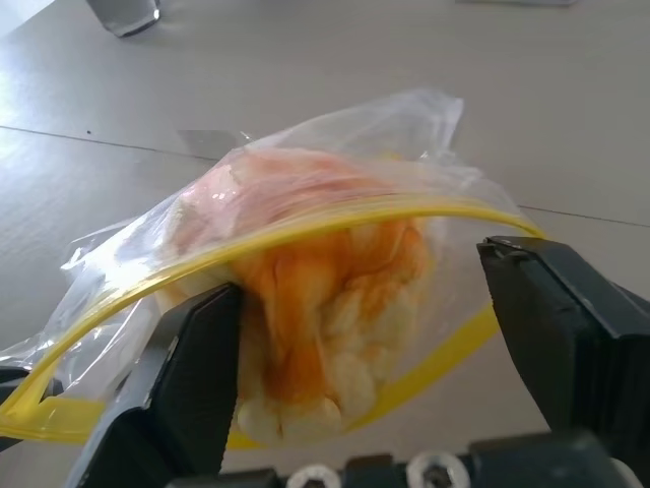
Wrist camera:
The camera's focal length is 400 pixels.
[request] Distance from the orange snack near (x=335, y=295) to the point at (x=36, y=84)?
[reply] around 17.3 inches
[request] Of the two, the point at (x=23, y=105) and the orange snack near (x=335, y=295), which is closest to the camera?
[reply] the orange snack near (x=335, y=295)
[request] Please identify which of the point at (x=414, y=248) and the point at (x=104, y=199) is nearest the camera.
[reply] the point at (x=414, y=248)
